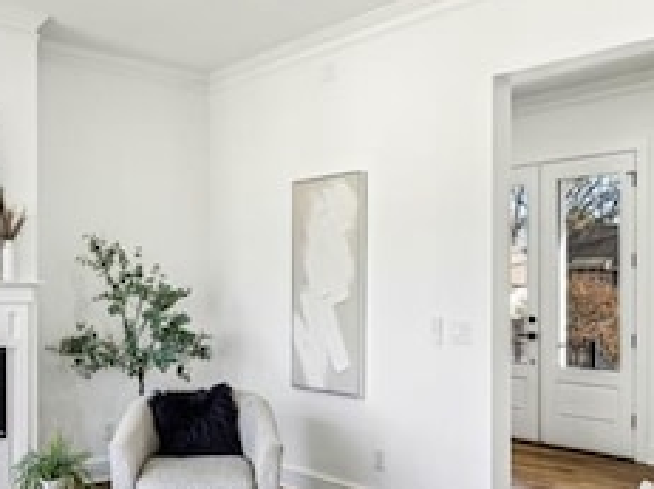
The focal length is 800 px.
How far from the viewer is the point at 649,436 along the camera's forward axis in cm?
613

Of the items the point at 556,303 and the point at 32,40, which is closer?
the point at 32,40

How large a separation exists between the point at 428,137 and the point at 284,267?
4.25 ft

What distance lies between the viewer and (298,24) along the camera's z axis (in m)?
4.80

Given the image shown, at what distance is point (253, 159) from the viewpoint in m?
5.46

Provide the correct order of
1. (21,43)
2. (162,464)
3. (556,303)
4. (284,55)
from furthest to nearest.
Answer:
(556,303) → (284,55) → (21,43) → (162,464)

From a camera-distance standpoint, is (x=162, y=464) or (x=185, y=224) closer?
(x=162, y=464)

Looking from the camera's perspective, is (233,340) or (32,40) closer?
(32,40)

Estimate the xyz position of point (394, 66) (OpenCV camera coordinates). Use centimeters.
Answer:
(34, -98, 466)

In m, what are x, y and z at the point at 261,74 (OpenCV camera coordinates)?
(-0.47, -1.13, 5.43)

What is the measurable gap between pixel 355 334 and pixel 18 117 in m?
2.32

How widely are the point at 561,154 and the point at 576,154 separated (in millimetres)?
120

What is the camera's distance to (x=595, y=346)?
6.57 m

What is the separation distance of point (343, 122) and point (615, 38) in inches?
64.5

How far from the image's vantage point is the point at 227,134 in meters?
5.65

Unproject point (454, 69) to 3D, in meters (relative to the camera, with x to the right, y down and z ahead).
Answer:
(0.61, -0.89, 4.37)

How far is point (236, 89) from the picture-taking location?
221 inches

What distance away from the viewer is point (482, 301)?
418cm

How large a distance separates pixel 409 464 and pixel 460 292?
100 centimetres

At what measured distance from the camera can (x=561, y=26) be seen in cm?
391

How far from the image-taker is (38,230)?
465cm

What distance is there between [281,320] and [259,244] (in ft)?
1.83

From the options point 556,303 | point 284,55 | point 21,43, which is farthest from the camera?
point 556,303
